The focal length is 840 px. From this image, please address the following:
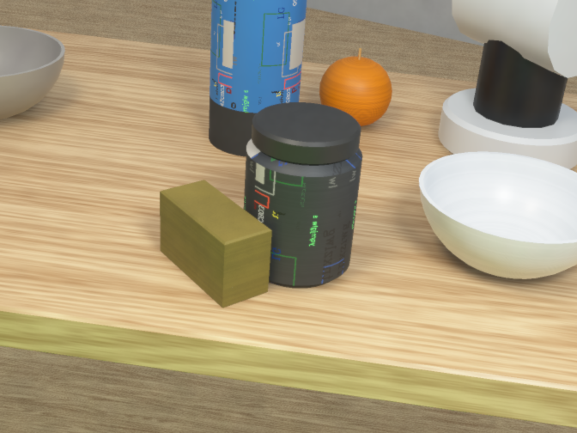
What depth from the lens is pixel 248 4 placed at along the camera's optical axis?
0.644 meters

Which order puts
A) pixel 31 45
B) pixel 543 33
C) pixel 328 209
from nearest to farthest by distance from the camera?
pixel 328 209 < pixel 543 33 < pixel 31 45

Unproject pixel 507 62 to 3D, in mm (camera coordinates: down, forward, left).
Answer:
(-128, 694, -182)

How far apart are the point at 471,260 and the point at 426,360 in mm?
93

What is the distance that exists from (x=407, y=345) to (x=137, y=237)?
20.3cm

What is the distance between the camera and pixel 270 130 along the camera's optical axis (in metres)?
0.499

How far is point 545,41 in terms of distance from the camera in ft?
2.117

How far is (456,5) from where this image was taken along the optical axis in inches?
28.06

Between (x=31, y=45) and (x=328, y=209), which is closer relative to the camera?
(x=328, y=209)

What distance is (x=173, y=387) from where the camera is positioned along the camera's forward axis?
64.92 inches

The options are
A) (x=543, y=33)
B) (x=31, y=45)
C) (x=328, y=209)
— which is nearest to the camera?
(x=328, y=209)

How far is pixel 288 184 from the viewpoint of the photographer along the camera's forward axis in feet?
1.632

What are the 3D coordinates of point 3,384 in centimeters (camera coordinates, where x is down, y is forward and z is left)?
(32.0, 162.9, 54.2)

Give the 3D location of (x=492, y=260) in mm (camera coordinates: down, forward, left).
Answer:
(28, 531, -130)

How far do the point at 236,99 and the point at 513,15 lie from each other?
0.231m

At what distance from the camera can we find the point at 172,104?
31.32 inches

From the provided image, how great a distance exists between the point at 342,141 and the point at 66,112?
1.167 ft

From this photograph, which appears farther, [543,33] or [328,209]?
[543,33]

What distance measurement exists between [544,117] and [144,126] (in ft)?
1.137

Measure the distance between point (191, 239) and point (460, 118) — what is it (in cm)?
30.4

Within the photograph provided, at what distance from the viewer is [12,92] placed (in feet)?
2.277

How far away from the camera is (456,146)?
727 mm
